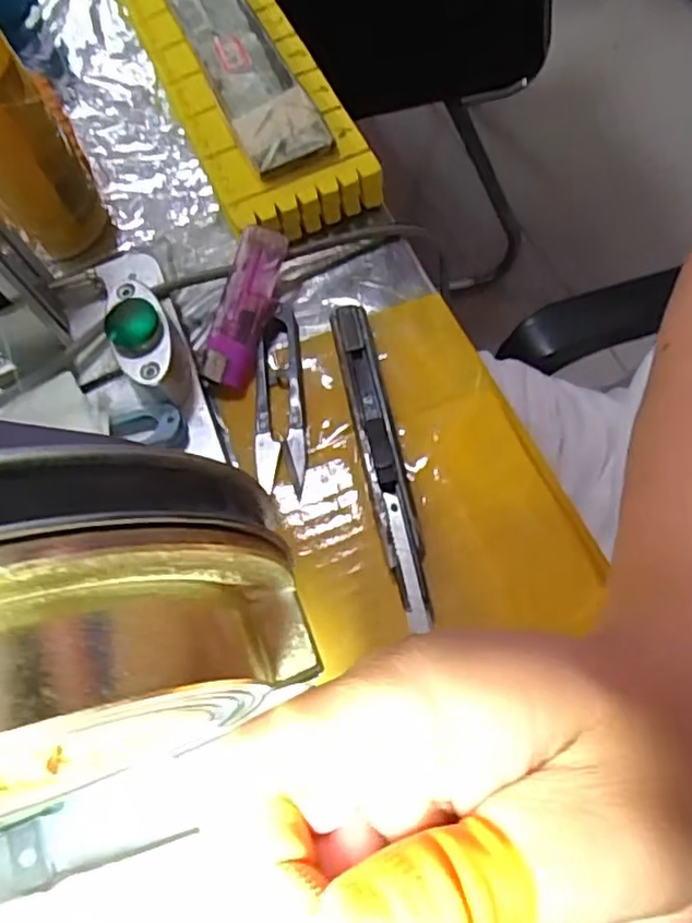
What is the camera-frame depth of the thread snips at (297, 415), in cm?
32.8
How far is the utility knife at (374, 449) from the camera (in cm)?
30.0
